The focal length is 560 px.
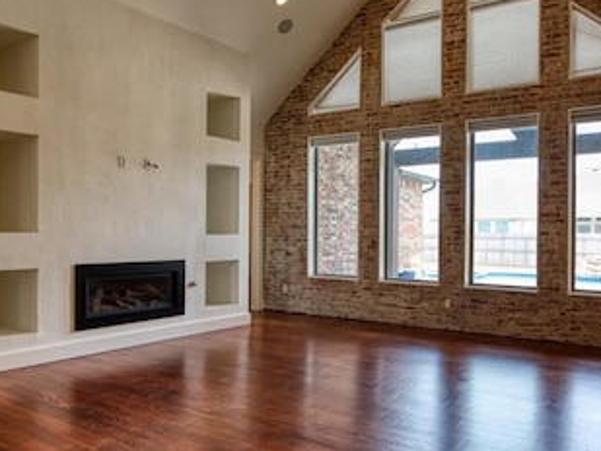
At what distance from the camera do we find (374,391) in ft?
13.9

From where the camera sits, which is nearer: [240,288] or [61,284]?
[61,284]

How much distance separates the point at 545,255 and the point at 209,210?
4.33 metres

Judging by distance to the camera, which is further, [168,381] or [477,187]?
[477,187]

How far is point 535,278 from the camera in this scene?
6.30m

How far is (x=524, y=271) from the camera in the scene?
6.42 meters

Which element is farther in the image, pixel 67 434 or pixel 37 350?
pixel 37 350

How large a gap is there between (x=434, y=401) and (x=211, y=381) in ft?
5.91

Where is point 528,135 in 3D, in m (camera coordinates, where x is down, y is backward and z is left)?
(-1.07, -6.45, -2.72)

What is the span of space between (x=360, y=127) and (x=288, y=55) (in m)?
1.42

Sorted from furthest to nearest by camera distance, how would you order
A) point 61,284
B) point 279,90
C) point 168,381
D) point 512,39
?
point 279,90
point 512,39
point 61,284
point 168,381

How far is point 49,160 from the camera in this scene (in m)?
5.39

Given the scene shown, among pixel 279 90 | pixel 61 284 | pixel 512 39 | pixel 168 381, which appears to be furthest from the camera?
pixel 279 90

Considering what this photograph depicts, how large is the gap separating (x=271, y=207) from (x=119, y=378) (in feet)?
14.4

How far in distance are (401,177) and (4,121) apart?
4.67m

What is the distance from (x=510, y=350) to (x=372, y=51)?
14.5ft

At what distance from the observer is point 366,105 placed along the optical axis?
303 inches

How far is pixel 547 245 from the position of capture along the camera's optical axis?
20.3 ft

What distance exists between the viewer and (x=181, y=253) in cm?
665

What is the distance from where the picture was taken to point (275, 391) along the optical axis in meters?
4.25

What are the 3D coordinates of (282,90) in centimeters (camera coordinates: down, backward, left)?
(-202, -836, 23)

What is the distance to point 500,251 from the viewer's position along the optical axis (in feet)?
21.7

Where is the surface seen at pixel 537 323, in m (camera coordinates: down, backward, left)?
(1.14, -6.24, -2.76)
